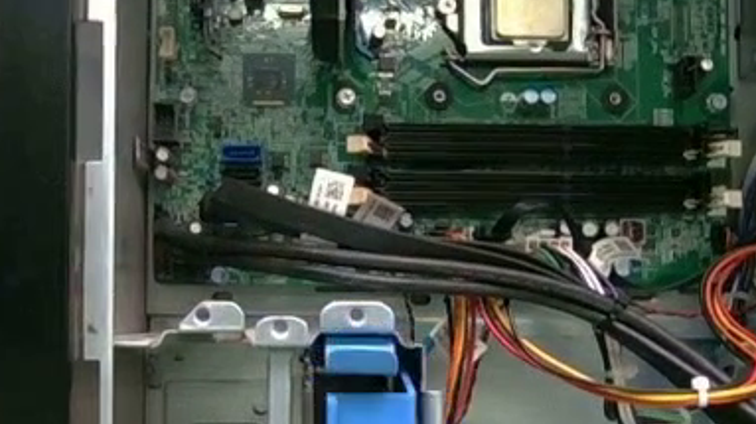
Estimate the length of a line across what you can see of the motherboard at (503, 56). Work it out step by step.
Actual size ≈ 24.2 cm
Opposite edges: (154, 56), (729, 56)
Size in pixels = 729 − 154 = 575 px
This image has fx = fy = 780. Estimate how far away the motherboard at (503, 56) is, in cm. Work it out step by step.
Depth = focal length × actual size ÷ size in pixels = 780 × 24.2 ÷ 575 = 32.8 cm
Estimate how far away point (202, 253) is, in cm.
28.3
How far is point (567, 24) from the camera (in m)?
0.323
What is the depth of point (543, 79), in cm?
32.8
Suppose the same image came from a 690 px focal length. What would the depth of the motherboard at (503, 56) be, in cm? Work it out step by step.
Depth = focal length × actual size ÷ size in pixels = 690 × 24.2 ÷ 575 = 29.0 cm
